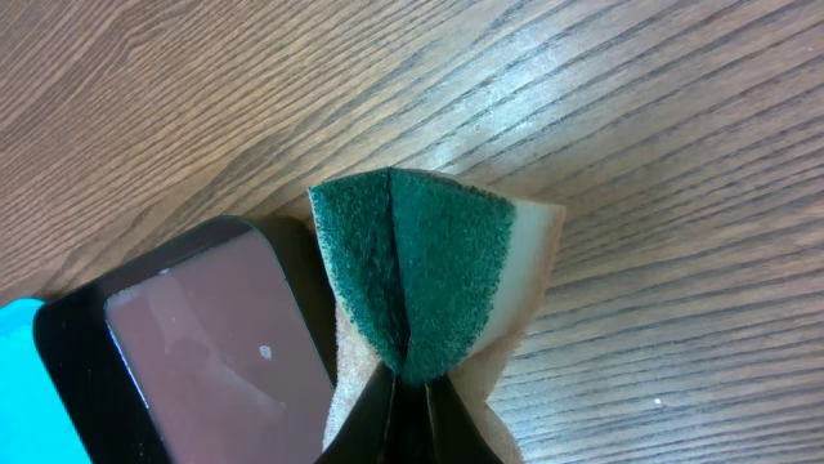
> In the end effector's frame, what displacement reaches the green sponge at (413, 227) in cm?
right: 0.1; up: 3.7; forward: 0.5
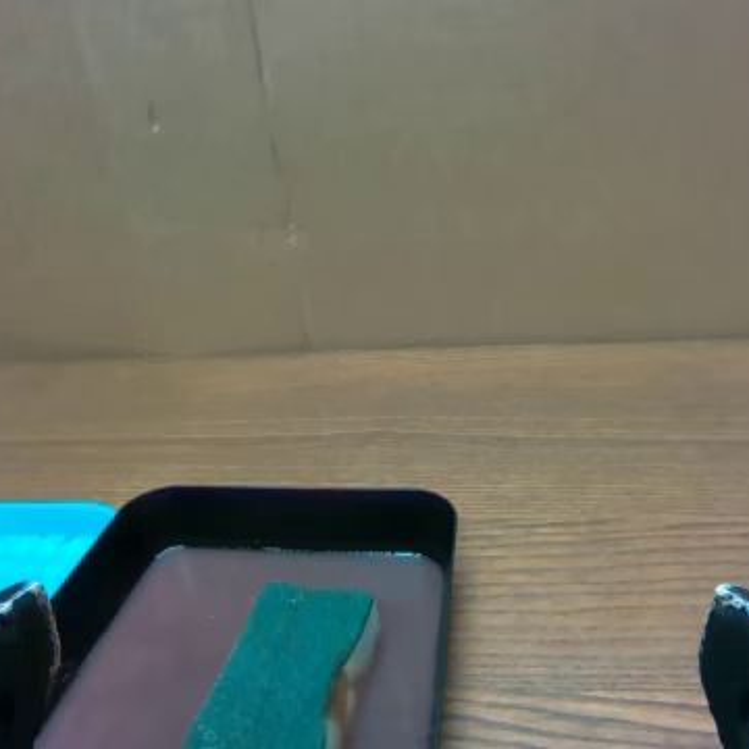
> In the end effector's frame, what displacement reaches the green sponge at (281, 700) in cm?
left: 3.7; down: 15.6; forward: 11.5
